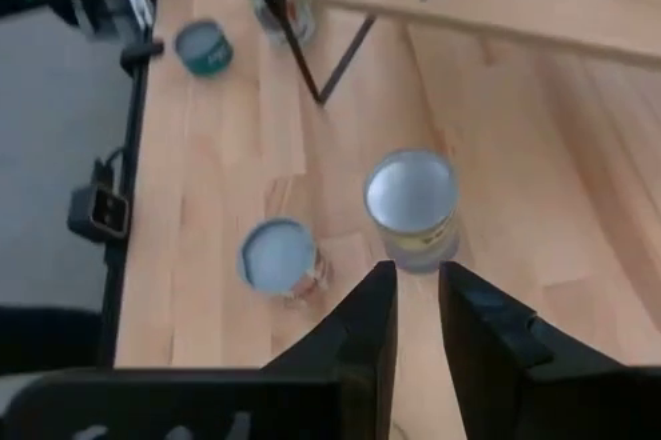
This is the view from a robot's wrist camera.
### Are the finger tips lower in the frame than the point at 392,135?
Yes.

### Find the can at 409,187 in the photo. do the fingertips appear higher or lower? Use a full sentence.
In the photo, the fingertips appear lower than the can at 409,187.

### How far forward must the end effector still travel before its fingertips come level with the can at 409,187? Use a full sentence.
Looking down the gripper's axis, the fingertips are behind the can at 409,187 by 0.192 m.

